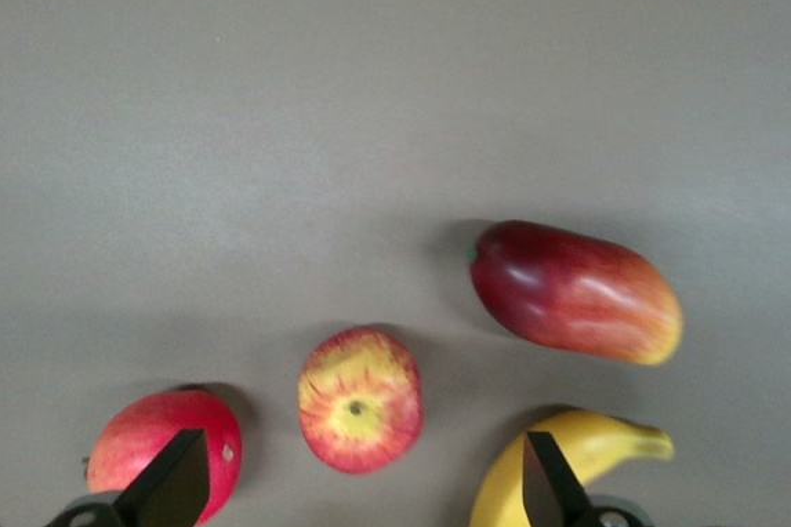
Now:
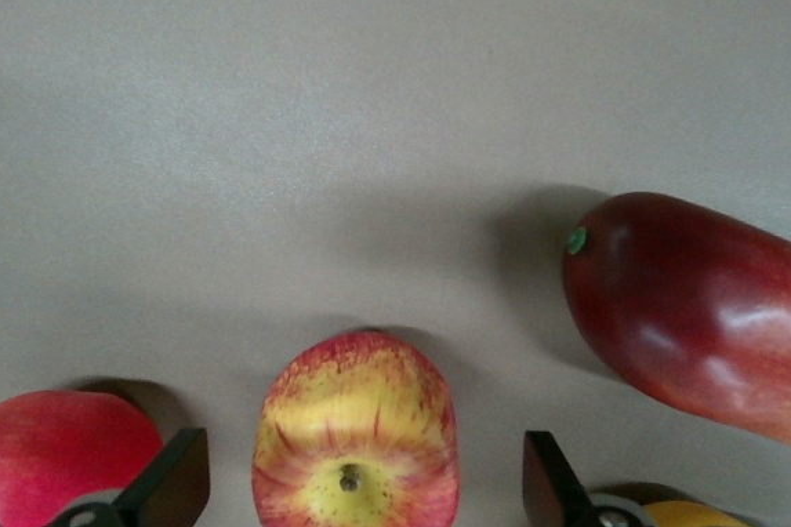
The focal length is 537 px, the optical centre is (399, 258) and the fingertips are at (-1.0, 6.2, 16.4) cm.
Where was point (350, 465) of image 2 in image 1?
[354, 401]
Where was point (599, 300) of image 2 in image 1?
[492, 288]
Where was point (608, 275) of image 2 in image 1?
[494, 273]
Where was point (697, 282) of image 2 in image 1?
[541, 269]
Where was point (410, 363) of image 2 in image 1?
[384, 340]
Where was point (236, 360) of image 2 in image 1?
[276, 361]
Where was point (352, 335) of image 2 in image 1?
[348, 331]
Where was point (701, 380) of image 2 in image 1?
[554, 326]
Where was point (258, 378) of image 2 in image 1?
[291, 370]
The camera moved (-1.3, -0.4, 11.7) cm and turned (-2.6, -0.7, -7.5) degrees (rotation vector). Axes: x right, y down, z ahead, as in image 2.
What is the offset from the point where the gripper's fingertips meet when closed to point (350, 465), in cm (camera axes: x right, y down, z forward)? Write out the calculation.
Match in image 1: (354, 401)
Lens distortion: small
Corrected for the turn = (354, 401) rotated by (2.6, 0.7, 7.5) degrees = (345, 369)
Disparity in y = 369 - 465 = -96 px
Pixels from centre = 369 - 258 = 111 px
Depth = (focal length * move down - pixels from centre * move ahead) / disparity = (537 * (-0.4) - 111 * 11.7) / (-96) = (-214.8 - 1298.7) / (-96) = -1513.5 / (-96) = 15.8 cm
Right of the camera = (x - centre x) * depth / focal length = (350 - 399) * 15.8 / 537 = -1.4 cm
Down from the camera = (y - centre y) * depth / focal length = (465 - 258) * 15.8 / 537 = 6.1 cm
Offset = (right, down, depth) - fingertips = (-1.4, 6.1, 15.8) - (-1.0, 6.2, 16.4) = (-0.4, -0.1, -0.6) cm
Between the fingers? yes
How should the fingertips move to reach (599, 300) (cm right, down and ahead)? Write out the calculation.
Match in image 1: (492, 288)
Lens distortion: small
Corrected for the turn = (492, 288) rotated by (2.6, 0.7, 7.5) degrees = (495, 276)
Disparity in x = 495 - 599 = -104 px
Pixels from centre = 495 - 399 = 96 px
Depth = (focal length * move right - pixels from centre * move ahead) / disparity = (537 * (-1.3) - 96 * 11.7) / (-104) = (-698.1 - 1123.2) / (-104) = -1821.3 / (-104) = 17.5 cm
Right of the camera = (x - centre x) * depth / focal length = (599 - 399) * 17.5 / 537 = 6.5 cm
Down from the camera = (y - centre y) * depth / focal length = (300 - 258) * 17.5 / 537 = 1.4 cm
Offset = (right, down, depth) - fingertips = (6.5, 1.4, 17.5) - (-1.0, 6.2, 16.4) = (7.5, -4.8, 1.1) cm
Between the fingers? no
